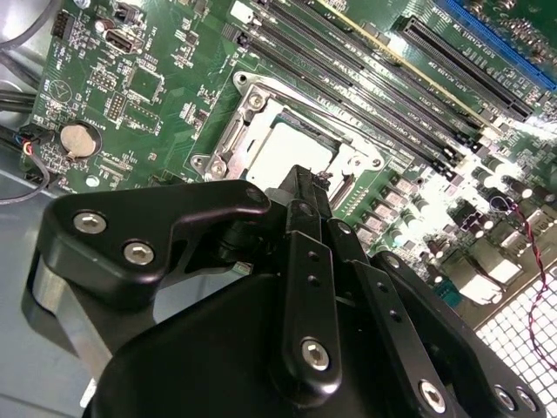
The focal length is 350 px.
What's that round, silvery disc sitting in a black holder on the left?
A coin cell battery

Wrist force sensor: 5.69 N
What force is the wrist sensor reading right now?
5.69 N

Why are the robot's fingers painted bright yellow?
They aren't yellow; the fingers are black with silvery screws.

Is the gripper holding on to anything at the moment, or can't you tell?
I can't tell for sure, because the black fingers hide whatever may be between their tips.

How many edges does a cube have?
Twelve

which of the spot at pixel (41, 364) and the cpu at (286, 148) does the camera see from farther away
The cpu at (286, 148)

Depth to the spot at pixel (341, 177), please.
21.0 cm

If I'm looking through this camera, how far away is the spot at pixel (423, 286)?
11.0 cm

